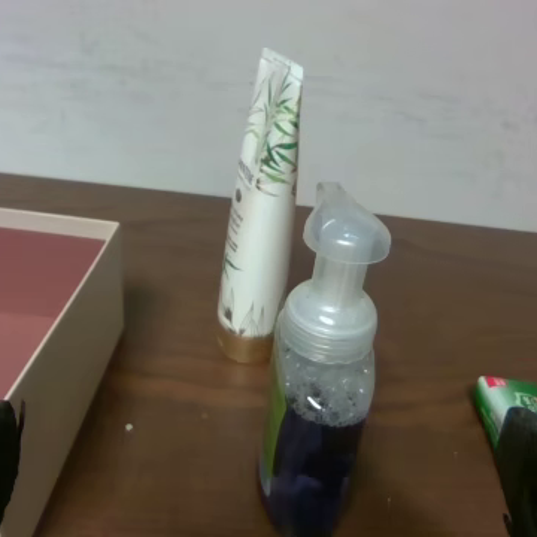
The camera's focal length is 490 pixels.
Query: Seen through the back of a slide of this image, which side holds the green soap pack, left or right?
Result: Left
Query: In a horizontally flipped print of this photo, which half, left or right, should you tell a friend to check for the green soap pack?
Result: Left
